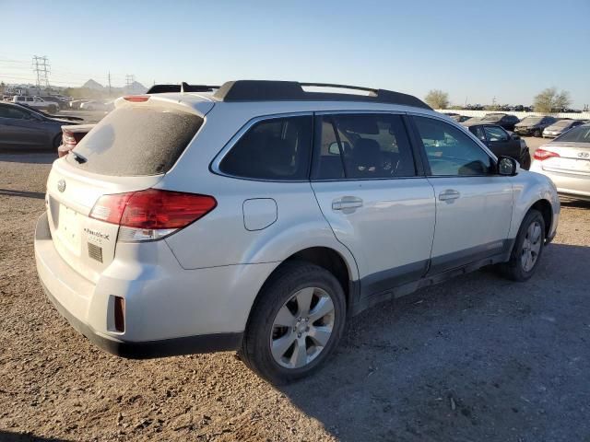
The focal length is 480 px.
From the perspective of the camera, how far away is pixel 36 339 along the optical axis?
338cm

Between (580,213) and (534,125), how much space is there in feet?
102

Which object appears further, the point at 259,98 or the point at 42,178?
the point at 42,178

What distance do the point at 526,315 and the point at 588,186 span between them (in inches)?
182

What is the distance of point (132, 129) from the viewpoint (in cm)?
286

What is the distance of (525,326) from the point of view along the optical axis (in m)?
3.90

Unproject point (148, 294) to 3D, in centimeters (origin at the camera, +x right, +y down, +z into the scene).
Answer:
(-70, 35, 230)

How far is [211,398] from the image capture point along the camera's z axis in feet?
9.31

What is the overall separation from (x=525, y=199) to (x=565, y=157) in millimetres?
4105

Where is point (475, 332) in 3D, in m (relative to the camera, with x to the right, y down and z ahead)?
(1.41, 0.88, 3.78)

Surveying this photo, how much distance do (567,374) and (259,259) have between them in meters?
2.24

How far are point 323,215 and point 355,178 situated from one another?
47cm

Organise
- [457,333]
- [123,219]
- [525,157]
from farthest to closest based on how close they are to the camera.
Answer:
[525,157]
[457,333]
[123,219]

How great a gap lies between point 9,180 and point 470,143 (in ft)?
29.6

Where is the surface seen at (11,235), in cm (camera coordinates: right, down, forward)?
(-338, 17, 575)

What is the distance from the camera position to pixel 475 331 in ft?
12.5

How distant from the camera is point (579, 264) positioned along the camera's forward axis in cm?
552

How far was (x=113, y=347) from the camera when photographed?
2393 mm

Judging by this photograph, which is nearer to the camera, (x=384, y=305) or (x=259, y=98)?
(x=259, y=98)

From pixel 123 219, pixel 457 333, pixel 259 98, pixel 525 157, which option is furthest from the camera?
pixel 525 157

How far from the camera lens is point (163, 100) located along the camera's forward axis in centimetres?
287

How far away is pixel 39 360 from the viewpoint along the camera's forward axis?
3.12 m

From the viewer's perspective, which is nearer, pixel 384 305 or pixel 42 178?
pixel 384 305
